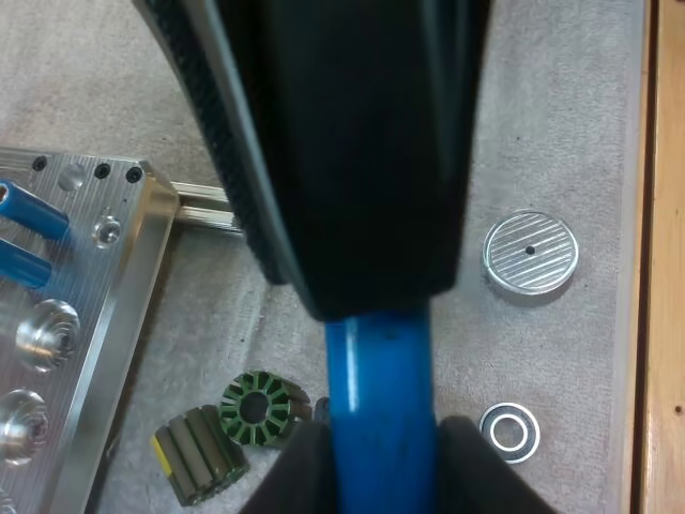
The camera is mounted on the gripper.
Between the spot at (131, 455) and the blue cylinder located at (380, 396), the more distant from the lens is the spot at (131, 455).
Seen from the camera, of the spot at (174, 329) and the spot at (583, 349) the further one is the spot at (174, 329).
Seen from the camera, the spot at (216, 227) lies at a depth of 404 millimeters.
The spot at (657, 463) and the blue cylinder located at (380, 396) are 289 millimeters apart.
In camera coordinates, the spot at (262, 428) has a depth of 332 millimeters.
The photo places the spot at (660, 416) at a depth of 325 millimeters.
